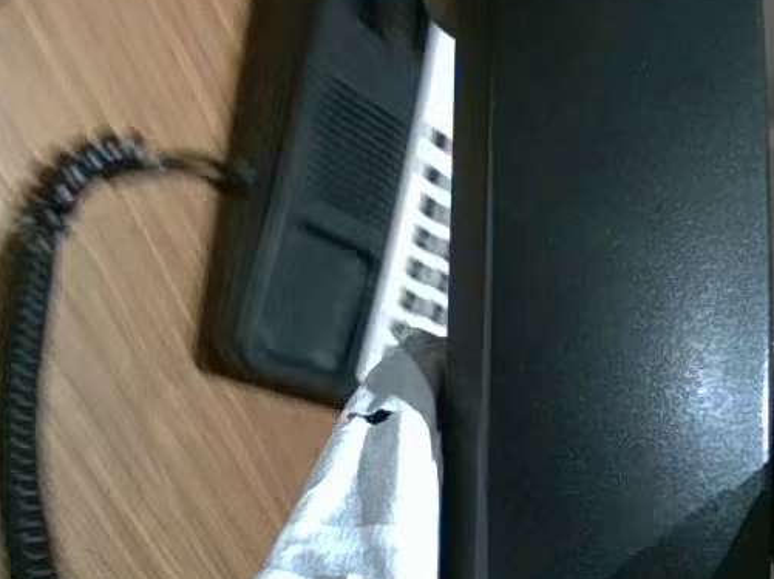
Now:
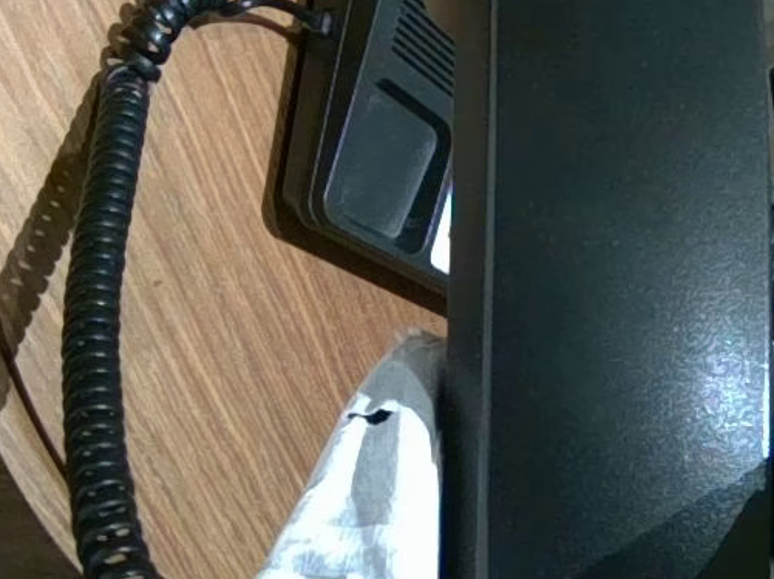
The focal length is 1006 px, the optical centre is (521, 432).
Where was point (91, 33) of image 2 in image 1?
[4, 207]
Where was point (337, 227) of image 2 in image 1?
[267, 360]
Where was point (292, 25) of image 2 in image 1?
[216, 173]
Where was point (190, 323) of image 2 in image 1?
[117, 469]
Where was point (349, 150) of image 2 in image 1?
[270, 290]
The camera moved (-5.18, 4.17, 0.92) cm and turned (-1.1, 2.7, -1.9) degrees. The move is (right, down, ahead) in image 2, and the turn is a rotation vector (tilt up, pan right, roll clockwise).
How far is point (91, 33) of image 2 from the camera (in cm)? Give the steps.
Match in image 1: (4, 207)
Lens distortion: too large to triangulate
Estimated depth: about 32.7 cm
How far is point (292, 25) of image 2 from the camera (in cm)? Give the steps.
Match in image 1: (216, 173)
Lens distortion: small
Corrected for the turn = (216, 173) rotated by (1.1, -2.7, 1.9) degrees = (171, 137)
Disparity in x = 171 - 292 = -121 px
Pixels from centre = 171 - 521 = -350 px
Depth = (focal length * move right - pixels from centre * move ahead) / disparity = (1006 * (-5.18) - (-350) * 0.92) / (-121) = (-5211.08 - (-322)) / (-121) = -4889.08 / (-121) = 40.4 cm
